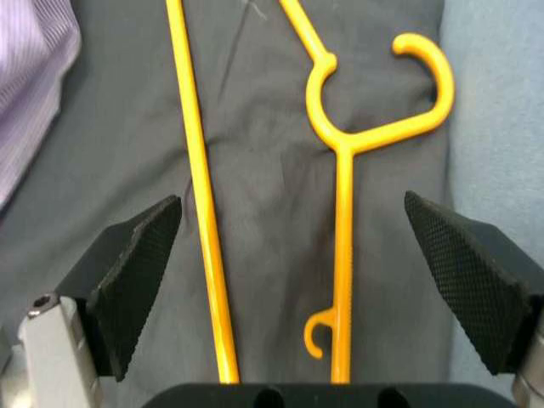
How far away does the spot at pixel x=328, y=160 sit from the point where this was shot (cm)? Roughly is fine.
18
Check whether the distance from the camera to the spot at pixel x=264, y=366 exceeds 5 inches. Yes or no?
yes
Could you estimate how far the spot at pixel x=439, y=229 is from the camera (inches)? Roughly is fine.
4
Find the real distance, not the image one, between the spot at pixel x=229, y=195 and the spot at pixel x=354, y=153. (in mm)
83
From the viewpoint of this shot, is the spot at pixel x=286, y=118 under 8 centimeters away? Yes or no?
no
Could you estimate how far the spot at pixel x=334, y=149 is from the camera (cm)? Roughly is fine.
17
